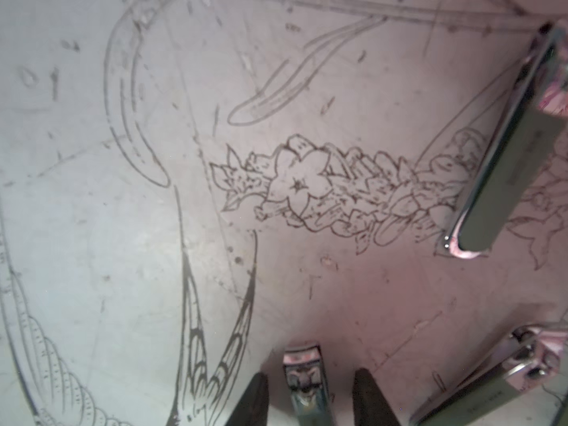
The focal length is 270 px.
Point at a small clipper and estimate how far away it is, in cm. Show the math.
Position in the image: (304, 366)
Endpoints: (295, 413), (330, 407)
Apparent size = sqrt((330 - 295)^2 + (413 - 407)^2) = 36 px
Actual size: about 1.2 cm
Distance from the camera = focal length * actual size / apparent size = 270 * 1.2 / 36 = 9.0 cm
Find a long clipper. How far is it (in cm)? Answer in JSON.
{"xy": [559, 68], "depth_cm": 6.1}
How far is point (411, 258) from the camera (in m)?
0.09
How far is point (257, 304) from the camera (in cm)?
8.9
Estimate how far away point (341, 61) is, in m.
0.07
